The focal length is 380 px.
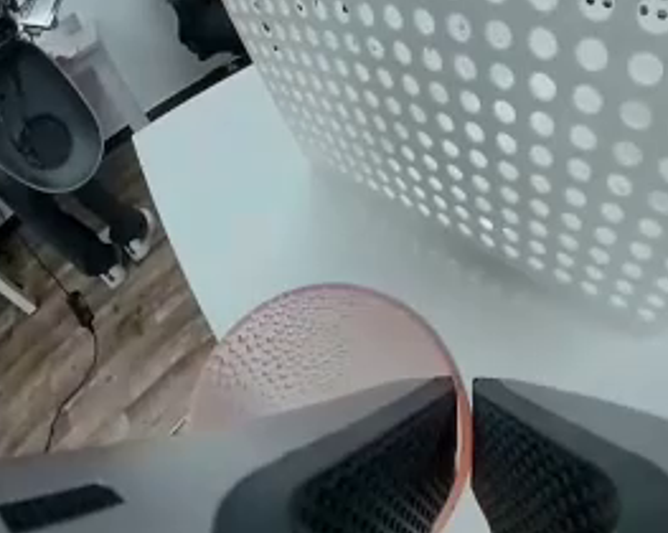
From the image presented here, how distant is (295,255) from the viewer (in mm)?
309

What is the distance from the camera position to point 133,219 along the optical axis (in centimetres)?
159.3

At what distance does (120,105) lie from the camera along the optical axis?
1.493 m

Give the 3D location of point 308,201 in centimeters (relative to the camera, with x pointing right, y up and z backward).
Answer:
(-2.3, 5.4, -33.6)

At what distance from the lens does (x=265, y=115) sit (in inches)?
17.46

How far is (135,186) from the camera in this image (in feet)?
6.606

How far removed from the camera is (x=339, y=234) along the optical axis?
1.000ft

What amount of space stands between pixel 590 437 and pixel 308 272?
0.238 metres

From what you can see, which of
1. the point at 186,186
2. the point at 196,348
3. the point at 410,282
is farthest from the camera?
the point at 196,348

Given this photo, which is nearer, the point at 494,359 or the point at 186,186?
the point at 494,359

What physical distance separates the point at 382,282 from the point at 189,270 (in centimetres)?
17.3

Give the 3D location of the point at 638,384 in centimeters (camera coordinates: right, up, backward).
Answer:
(15.8, -7.4, -16.7)

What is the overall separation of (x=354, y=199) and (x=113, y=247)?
1.562 meters

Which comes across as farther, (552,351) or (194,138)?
(194,138)

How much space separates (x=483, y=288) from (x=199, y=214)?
272 millimetres

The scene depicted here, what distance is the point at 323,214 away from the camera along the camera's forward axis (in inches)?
12.65

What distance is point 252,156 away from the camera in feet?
1.321
